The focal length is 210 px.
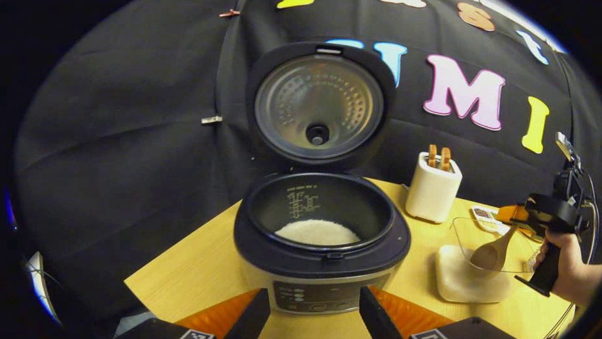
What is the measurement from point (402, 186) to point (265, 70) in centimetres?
66.0

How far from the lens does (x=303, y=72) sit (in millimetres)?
275

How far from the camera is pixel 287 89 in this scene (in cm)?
29.8

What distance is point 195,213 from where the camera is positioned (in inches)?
33.68

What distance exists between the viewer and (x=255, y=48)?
2.666 feet

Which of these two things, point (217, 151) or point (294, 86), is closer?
point (294, 86)

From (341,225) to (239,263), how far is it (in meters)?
0.222

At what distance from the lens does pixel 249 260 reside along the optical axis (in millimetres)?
190

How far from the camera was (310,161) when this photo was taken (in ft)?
1.211

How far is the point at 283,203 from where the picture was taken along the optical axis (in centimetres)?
36.9

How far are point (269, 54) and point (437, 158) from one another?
546 millimetres

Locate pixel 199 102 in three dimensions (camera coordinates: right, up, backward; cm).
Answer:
(-45.3, 35.7, -80.6)

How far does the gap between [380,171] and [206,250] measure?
683 millimetres

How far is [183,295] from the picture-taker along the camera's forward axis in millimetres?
251

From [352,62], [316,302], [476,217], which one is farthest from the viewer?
[476,217]

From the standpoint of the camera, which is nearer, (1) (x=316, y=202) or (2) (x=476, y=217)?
(1) (x=316, y=202)

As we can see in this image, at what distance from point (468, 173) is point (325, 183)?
2.168ft

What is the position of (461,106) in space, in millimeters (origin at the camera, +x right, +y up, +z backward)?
(592, 303, -574)

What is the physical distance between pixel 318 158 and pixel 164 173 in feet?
2.181

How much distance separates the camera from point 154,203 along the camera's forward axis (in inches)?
25.82

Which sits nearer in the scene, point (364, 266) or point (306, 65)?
point (364, 266)

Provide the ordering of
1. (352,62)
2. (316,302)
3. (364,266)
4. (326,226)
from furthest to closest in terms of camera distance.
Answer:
(326,226) > (352,62) > (316,302) > (364,266)

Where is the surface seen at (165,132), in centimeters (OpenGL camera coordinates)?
(-53.5, 18.7, -67.7)
